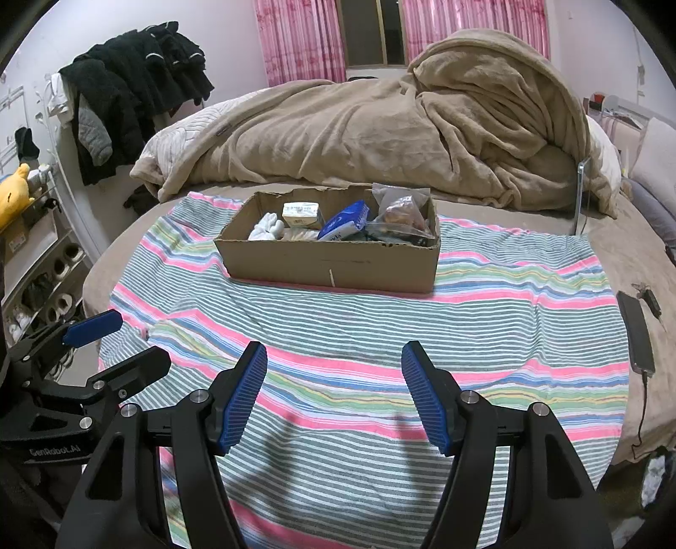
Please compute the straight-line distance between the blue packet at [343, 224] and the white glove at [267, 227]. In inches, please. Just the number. 4.6
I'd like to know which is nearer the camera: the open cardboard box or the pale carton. open cardboard box
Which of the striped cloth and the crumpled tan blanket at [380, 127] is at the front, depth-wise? striped cloth
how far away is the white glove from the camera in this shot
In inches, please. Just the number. 13.2
